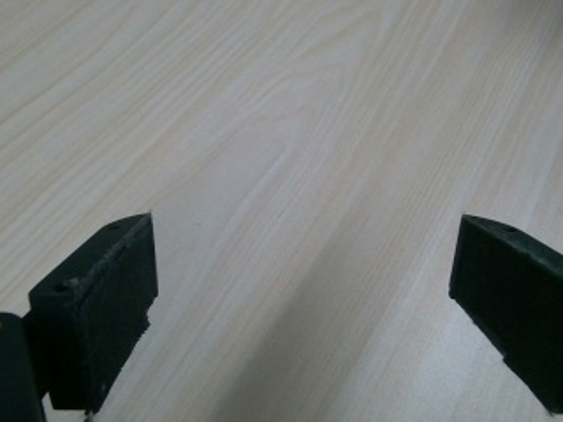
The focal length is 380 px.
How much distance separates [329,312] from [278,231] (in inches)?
1.74

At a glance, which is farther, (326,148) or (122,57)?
(122,57)

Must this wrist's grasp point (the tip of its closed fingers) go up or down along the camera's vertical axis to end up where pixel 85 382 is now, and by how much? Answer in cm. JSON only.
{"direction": "down", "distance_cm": 2.3}

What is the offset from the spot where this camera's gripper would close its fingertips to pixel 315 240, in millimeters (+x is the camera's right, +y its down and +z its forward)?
(10, 6, 69)

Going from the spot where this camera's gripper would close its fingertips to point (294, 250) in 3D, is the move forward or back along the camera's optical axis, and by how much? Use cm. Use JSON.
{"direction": "forward", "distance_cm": 6.6}

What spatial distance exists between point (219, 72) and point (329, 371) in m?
0.174

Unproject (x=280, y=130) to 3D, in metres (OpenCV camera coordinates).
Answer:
(-0.001, -0.044, 0.209)

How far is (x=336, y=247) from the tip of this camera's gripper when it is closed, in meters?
0.071

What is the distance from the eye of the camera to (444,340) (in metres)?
0.165

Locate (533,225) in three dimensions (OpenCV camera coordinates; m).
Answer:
(0.123, 0.007, 0.189)

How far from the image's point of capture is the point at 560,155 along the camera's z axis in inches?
8.18

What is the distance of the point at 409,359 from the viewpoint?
16.1 cm

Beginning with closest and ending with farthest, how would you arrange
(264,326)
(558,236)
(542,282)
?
(542,282) < (264,326) < (558,236)

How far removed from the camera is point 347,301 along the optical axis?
170 mm

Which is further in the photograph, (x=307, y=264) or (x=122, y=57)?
(x=122, y=57)

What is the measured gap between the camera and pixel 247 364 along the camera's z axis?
15.8 centimetres

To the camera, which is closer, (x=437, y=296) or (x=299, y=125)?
(x=437, y=296)

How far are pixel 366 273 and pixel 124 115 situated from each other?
156mm

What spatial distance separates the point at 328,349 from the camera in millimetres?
161

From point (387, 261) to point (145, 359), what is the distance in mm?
115

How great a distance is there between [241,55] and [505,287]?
0.664ft

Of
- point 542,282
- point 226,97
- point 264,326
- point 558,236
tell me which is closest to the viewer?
point 542,282

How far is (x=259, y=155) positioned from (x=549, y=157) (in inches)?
6.11

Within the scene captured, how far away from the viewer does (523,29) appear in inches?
9.87

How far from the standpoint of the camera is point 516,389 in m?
0.157

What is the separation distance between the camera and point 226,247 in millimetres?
179

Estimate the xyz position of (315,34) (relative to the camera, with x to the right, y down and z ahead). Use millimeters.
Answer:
(22, -113, 243)
